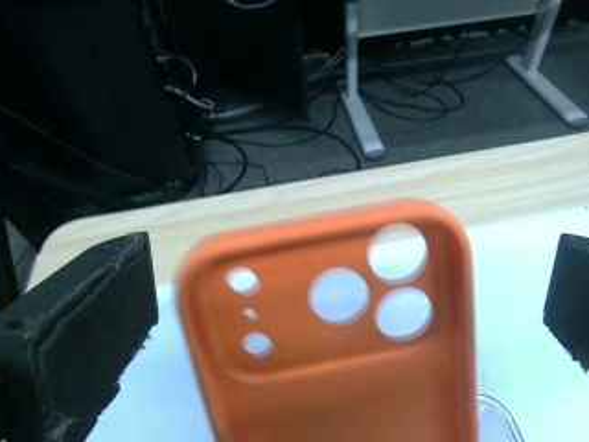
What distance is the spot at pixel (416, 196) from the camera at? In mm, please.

318

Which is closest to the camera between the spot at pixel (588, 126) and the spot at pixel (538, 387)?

spot at pixel (538, 387)

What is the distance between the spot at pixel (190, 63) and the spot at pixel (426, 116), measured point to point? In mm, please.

848

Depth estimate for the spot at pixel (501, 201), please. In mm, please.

306

